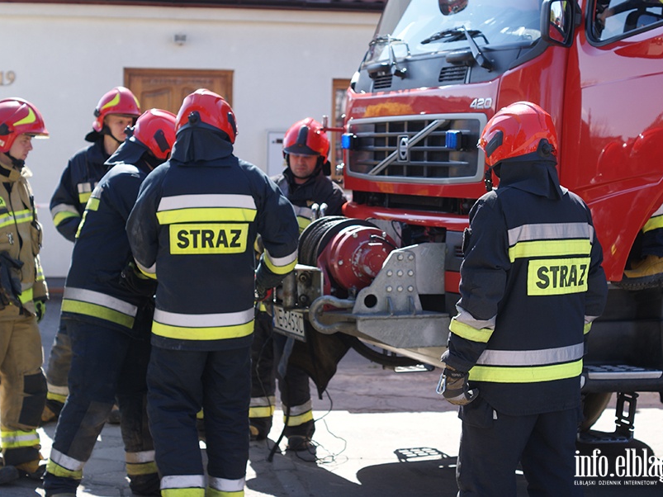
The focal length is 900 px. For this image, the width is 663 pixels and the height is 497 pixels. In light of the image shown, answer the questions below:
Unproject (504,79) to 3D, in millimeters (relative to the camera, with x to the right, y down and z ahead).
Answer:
(878, -855, 4541)

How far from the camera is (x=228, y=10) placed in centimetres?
1089

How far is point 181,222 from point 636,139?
88.0 inches

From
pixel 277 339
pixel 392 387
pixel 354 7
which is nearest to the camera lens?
pixel 277 339

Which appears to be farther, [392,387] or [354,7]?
[354,7]

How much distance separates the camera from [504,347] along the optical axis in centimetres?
363

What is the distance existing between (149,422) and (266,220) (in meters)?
1.14

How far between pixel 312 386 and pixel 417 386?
0.89 meters

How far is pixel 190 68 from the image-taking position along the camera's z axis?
35.9 feet

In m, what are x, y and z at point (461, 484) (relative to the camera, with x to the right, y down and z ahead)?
(0.54, 0.97, 3.71)

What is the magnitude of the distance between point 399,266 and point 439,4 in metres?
1.67

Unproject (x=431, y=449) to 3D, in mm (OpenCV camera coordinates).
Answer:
(646, 1299, 5799)

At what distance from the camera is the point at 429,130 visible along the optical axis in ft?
16.2

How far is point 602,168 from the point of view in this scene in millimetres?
4446

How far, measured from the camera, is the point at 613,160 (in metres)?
4.42

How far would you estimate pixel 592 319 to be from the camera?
13.1 ft

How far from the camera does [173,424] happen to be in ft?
13.5

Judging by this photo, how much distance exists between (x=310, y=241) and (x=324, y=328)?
66 centimetres

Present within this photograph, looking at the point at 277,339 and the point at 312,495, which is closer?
the point at 312,495

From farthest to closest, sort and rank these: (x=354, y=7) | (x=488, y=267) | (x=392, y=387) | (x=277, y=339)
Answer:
(x=354, y=7)
(x=392, y=387)
(x=277, y=339)
(x=488, y=267)

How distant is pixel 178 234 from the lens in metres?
4.11

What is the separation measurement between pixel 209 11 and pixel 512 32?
689 cm
